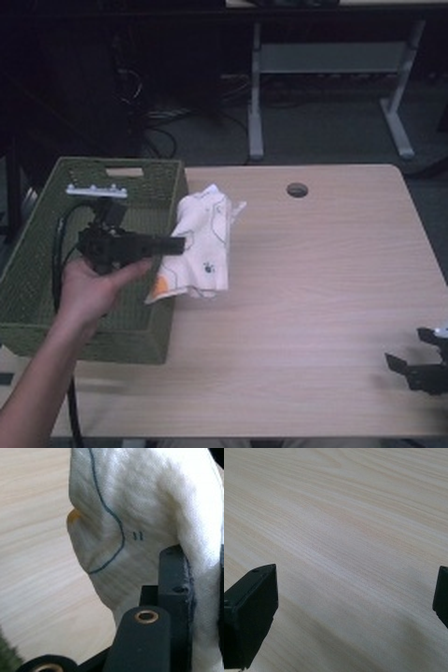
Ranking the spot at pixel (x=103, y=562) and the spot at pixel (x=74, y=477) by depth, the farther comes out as the spot at pixel (x=103, y=562).
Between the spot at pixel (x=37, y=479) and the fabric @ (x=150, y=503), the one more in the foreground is the fabric @ (x=150, y=503).
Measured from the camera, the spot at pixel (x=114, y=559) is 0.14 metres away.
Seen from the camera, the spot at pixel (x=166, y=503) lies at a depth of 0.10 metres.
